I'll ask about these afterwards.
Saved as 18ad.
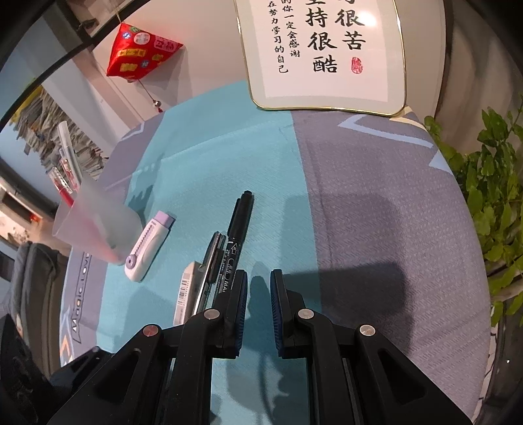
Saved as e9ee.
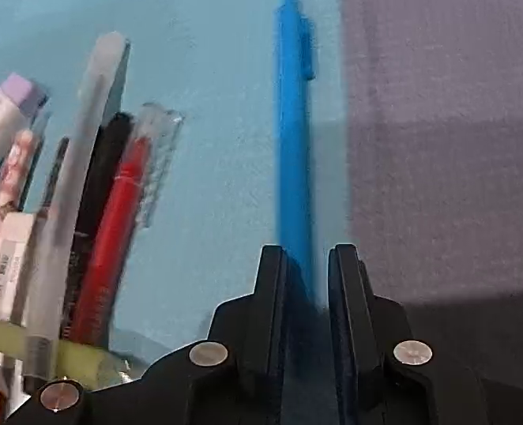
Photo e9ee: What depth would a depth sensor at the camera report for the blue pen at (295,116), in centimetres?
Approximately 15.8 cm
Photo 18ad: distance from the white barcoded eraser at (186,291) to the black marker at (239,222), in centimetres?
Approximately 6.9 cm
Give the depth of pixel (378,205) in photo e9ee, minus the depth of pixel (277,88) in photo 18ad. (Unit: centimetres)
-6.1 cm
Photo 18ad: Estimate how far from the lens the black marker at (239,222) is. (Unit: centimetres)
Approximately 16.2 cm
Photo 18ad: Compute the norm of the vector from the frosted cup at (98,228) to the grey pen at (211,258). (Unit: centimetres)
Approximately 12.3 cm
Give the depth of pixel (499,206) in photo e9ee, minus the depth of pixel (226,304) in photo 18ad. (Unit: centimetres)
4.8 cm
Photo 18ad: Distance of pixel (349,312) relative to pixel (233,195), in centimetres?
Approximately 14.0 cm
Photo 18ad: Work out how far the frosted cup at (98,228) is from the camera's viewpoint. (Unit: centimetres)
Approximately 15.2 cm
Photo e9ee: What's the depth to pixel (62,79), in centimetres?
Approximately 19.9 cm
